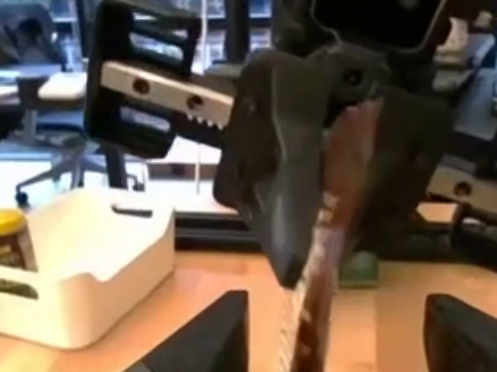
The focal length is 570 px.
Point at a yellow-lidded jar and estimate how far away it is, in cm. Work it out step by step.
Pixel: (2, 247)
Edges: (0, 263), (7, 209)
Span in the image = sqrt((7 - 0)^2 + (263 - 209)^2) = 54 px
Physical span: about 5.0 cm
Depth = focal length * physical span / span in the image = 570 * 5.0 / 54 = 52.8 cm
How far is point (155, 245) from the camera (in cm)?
59.0
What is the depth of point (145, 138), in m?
0.223
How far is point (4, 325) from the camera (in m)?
0.532
